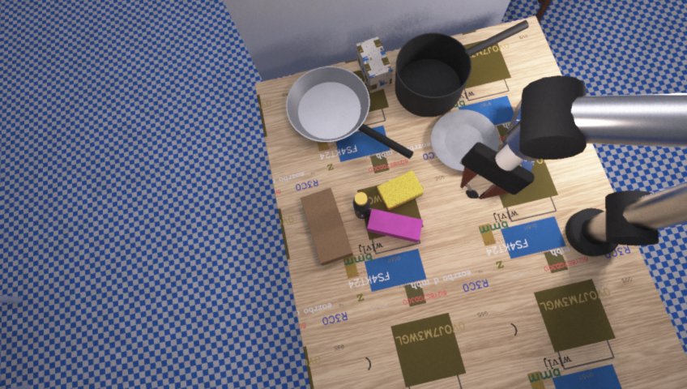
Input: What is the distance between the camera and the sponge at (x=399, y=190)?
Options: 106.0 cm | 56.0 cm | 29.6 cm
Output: 106.0 cm
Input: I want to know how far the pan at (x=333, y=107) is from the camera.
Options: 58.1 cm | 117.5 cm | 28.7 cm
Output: 117.5 cm
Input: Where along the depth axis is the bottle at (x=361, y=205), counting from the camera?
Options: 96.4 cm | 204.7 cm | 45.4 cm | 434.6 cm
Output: 96.4 cm
